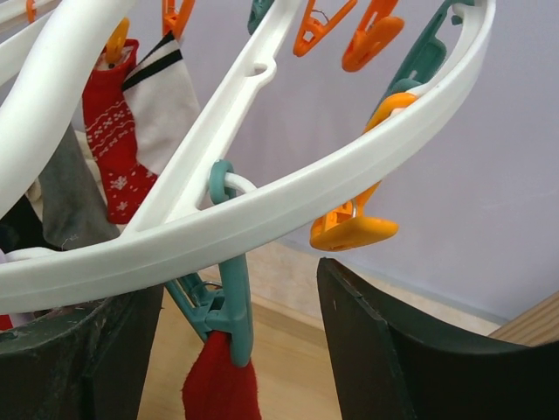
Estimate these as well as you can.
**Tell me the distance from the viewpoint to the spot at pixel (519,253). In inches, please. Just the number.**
25.5

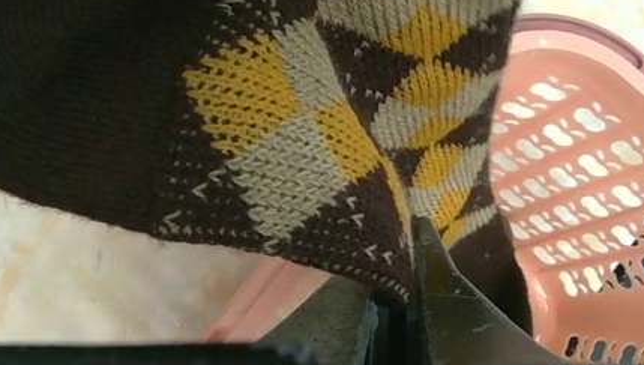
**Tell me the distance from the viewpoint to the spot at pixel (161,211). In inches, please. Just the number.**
3.1

